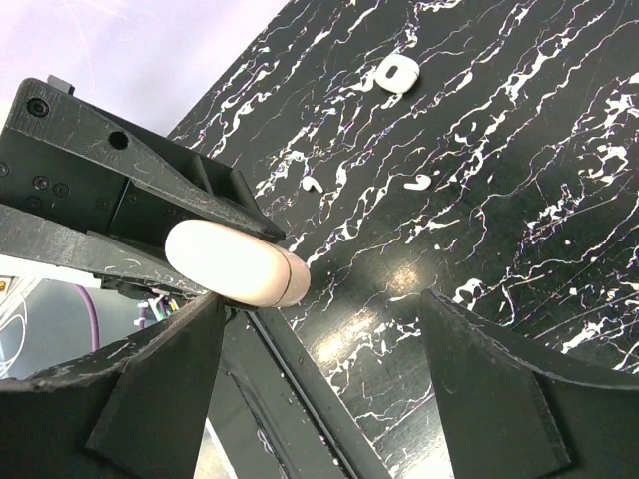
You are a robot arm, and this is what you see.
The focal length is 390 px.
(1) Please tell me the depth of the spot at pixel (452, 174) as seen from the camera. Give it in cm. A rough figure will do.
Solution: 45 centimeters.
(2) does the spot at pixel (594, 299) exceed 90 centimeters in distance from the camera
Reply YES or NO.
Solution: NO.
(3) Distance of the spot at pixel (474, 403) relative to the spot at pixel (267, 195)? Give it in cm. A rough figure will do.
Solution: 49 centimeters.
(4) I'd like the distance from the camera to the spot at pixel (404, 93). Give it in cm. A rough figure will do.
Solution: 50 centimeters.
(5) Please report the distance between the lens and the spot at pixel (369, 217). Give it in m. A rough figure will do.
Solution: 0.48 meters.
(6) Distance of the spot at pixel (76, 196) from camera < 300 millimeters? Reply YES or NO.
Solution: YES.
